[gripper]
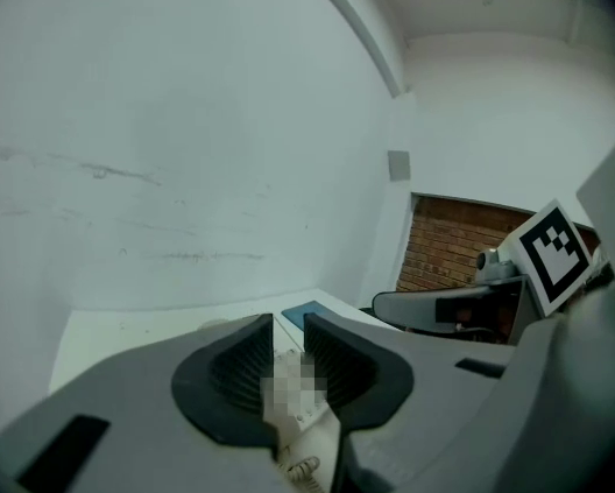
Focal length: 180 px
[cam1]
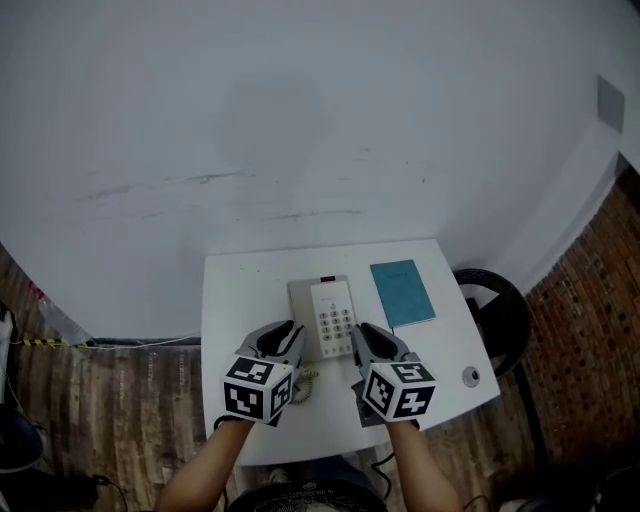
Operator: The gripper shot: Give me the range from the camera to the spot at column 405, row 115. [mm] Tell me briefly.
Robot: Somewhere near 1051 millimeters.
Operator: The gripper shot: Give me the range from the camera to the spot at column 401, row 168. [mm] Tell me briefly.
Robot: Somewhere near 1139 millimeters.
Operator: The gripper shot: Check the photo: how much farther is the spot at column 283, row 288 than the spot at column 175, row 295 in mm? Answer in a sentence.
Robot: The spot at column 283, row 288 sits 282 millimeters further back.
